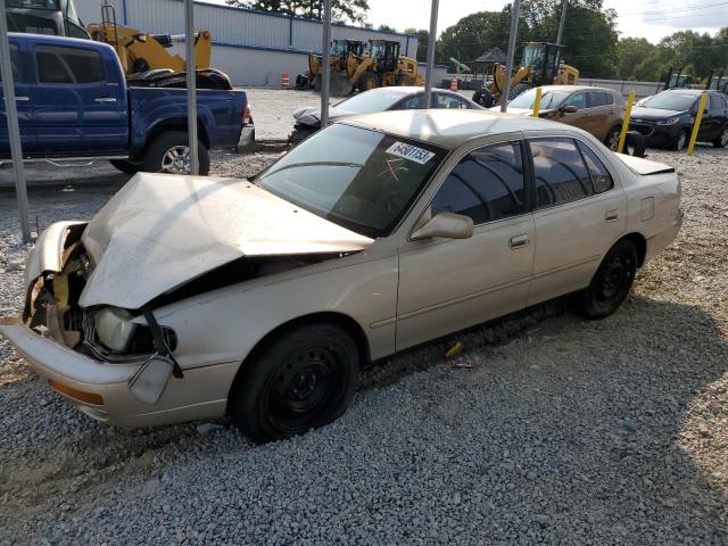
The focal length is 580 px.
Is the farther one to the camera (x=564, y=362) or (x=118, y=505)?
(x=564, y=362)

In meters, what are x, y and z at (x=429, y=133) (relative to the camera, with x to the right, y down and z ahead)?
(0.42, -0.90, 3.74)

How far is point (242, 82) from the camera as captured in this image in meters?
35.9

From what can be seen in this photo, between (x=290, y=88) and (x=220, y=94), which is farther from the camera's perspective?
(x=290, y=88)

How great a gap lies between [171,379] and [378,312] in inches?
44.2

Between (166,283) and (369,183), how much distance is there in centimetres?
142

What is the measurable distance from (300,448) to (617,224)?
9.72ft

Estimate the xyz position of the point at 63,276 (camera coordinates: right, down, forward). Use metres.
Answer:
(-1.65, 0.02, 3.20)

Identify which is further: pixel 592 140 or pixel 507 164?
pixel 592 140

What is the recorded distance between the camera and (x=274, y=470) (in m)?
2.78

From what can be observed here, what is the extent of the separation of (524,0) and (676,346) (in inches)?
3198

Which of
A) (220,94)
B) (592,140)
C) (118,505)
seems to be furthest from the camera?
(220,94)

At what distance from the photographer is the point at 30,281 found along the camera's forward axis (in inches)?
123

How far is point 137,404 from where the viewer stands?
2533 mm

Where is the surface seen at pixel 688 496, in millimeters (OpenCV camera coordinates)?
(1578, 1086, 2826)

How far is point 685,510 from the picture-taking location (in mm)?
2732

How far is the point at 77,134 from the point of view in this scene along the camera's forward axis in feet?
24.4

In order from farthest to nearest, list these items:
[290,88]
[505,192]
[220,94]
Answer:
[290,88], [220,94], [505,192]

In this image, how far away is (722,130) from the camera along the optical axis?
16.8 meters

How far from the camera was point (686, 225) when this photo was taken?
777 cm

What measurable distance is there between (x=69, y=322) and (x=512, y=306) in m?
2.68

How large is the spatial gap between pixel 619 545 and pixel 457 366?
5.23 feet

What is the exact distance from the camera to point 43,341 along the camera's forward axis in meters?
2.72
